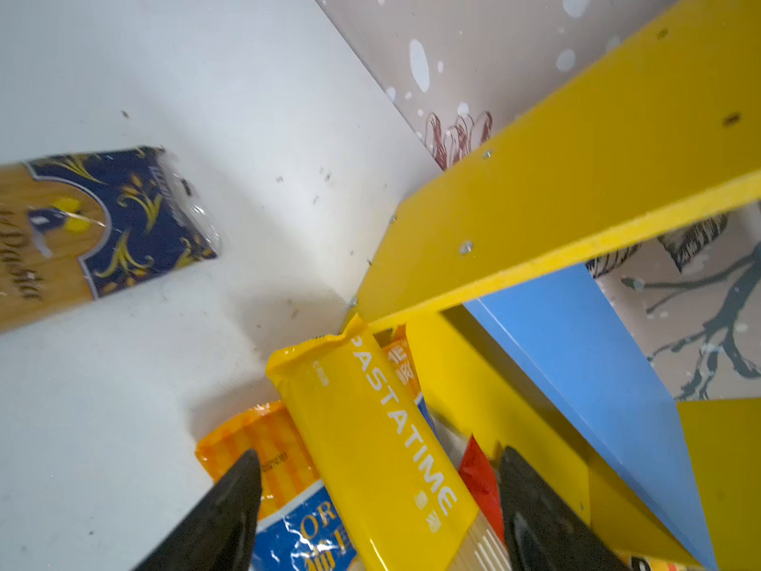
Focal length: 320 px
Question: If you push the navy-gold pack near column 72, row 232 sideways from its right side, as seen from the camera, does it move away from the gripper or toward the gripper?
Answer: away from the gripper

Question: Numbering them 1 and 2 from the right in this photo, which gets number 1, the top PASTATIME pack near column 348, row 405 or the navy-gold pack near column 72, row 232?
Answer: the top PASTATIME pack

